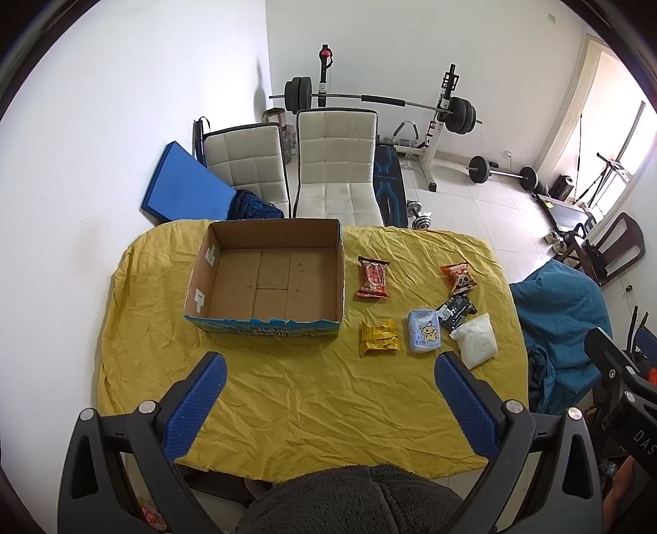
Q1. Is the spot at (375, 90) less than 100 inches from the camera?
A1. yep

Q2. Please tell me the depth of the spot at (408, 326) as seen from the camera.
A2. 21.3 inches

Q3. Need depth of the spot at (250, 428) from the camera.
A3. 17.0 inches

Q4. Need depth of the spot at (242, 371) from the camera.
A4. 19.4 inches

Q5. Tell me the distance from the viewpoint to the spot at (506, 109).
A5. 59.9 inches

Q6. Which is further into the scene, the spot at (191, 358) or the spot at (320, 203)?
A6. the spot at (320, 203)

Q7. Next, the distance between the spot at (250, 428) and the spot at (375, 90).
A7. 90.1 inches

